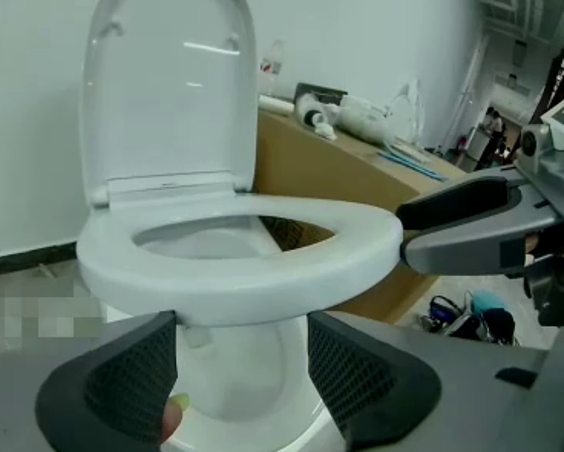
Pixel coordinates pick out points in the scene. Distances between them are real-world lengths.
point column 232, row 83 to point column 377, row 109 straight line	843 mm.
point column 279, row 175 distance from viewpoint	547 mm.
nearest pick (point column 232, row 83, point column 432, row 37)	Point column 232, row 83.
depth order point column 80, row 301 vs point column 305, row 160 - farther	Point column 80, row 301.
depth of point column 367, row 307	439 mm.
point column 377, row 109 depth (from camera)	1023 mm.
true distance point column 432, row 37 to point column 80, row 301	2789 mm.
